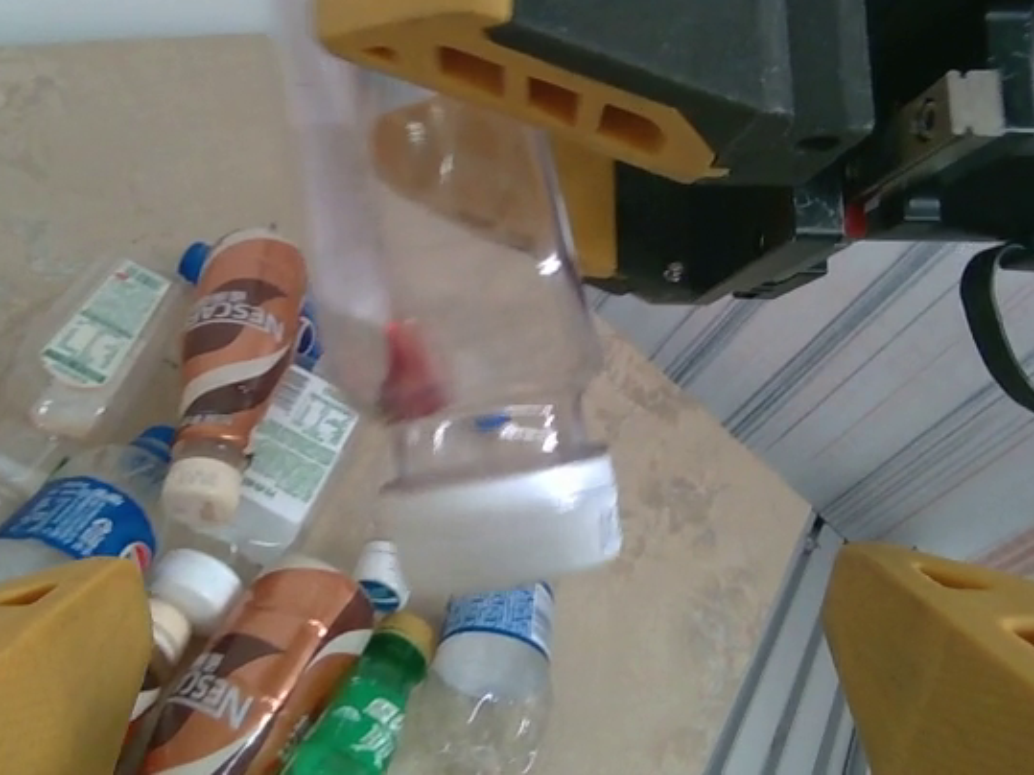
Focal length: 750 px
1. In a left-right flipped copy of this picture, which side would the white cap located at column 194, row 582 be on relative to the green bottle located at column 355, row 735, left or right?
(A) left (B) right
B
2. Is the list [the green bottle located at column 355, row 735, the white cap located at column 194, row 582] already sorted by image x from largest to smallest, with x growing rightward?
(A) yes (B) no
A
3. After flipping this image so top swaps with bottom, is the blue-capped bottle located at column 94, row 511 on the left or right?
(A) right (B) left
B
